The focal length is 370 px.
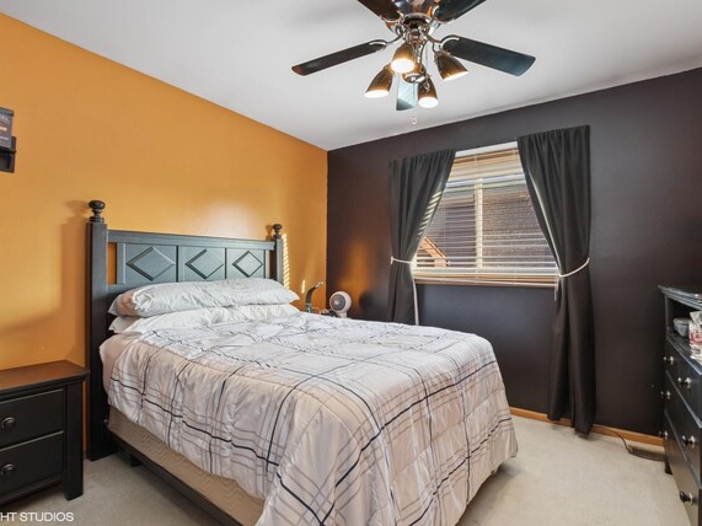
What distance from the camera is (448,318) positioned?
3482 mm

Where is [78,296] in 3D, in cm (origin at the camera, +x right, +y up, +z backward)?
(-175, -22, -246)

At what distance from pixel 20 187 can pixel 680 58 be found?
4.15m

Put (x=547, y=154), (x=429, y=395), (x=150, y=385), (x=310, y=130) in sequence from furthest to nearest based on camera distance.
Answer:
1. (x=310, y=130)
2. (x=547, y=154)
3. (x=150, y=385)
4. (x=429, y=395)

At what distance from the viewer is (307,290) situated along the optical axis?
160 inches

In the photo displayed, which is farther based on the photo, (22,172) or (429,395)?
(22,172)

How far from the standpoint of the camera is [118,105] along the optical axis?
264 cm

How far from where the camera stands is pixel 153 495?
2.05m

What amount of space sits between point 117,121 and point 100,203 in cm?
63

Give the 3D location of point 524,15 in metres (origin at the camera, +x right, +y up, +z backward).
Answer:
(0.95, 1.35, -1.98)

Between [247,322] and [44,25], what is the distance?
2162 mm

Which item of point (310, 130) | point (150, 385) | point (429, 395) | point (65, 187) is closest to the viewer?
point (429, 395)

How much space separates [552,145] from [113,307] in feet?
11.2

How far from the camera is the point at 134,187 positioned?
2731 mm

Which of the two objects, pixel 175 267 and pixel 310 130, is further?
pixel 310 130

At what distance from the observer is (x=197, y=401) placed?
1646mm

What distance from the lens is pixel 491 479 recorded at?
213 centimetres

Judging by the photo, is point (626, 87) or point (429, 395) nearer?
point (429, 395)

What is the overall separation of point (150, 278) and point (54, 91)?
4.23 feet

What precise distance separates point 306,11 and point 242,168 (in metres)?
1.71

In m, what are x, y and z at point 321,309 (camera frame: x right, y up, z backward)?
(-0.34, -0.54, -4.32)

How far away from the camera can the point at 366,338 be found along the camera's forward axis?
2220mm

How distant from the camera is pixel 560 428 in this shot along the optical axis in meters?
2.81
